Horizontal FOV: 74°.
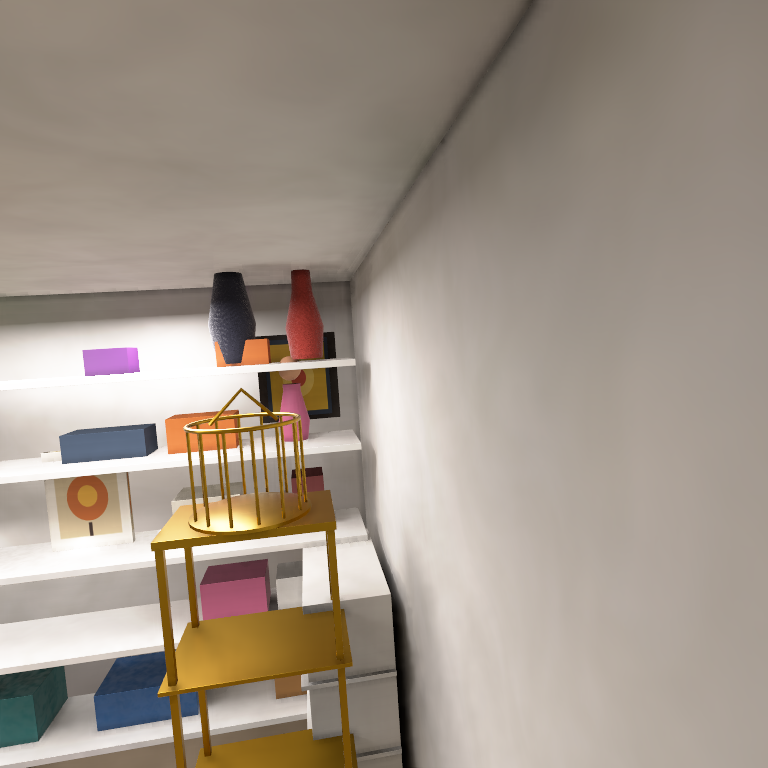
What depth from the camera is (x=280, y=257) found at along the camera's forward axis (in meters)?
2.445

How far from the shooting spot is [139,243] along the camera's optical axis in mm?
1964

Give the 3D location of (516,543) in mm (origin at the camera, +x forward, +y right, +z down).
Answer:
(895, 234, 282)

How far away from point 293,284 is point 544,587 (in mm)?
2366

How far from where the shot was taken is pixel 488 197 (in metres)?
0.902

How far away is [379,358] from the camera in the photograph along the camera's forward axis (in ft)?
7.747

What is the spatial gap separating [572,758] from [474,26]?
42.66 inches

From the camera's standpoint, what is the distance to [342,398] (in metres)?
3.509

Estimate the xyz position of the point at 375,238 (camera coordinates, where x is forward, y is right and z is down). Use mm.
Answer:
(2154, -36, -618)

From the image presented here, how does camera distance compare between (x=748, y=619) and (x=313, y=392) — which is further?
(x=313, y=392)

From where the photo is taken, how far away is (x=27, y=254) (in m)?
2.027

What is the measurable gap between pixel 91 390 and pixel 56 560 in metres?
1.078

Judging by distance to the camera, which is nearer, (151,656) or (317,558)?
(317,558)

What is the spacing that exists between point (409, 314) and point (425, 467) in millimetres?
489

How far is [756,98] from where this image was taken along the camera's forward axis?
1.231 feet

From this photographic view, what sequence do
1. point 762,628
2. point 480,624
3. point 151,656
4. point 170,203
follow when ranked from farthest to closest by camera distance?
point 151,656
point 170,203
point 480,624
point 762,628

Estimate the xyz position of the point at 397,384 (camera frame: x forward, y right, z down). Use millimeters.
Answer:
(1946, 52, 2)

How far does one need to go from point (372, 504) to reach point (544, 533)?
241.5cm

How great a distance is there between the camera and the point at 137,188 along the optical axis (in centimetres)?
133.9

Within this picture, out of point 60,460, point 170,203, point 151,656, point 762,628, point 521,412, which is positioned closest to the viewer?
point 762,628

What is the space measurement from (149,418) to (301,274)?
4.738 ft

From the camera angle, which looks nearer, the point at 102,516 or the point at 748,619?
the point at 748,619

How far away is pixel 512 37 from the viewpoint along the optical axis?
761 millimetres
